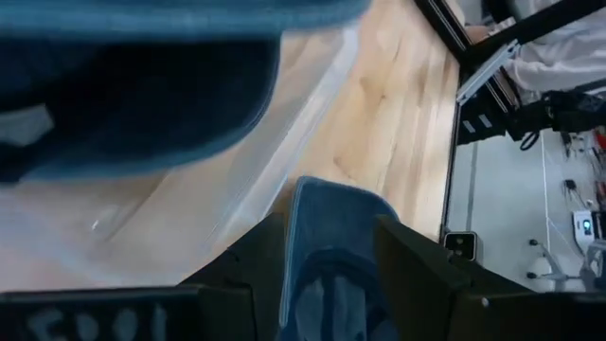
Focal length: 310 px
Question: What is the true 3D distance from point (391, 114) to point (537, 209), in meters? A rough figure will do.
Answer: approximately 3.75 m

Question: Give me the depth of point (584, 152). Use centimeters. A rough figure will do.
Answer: approximately 476 cm

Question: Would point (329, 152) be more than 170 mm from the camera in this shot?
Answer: yep

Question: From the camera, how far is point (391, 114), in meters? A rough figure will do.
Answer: approximately 0.45 m

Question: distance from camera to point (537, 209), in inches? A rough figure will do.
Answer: approximately 130 in

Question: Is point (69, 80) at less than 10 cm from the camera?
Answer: nope

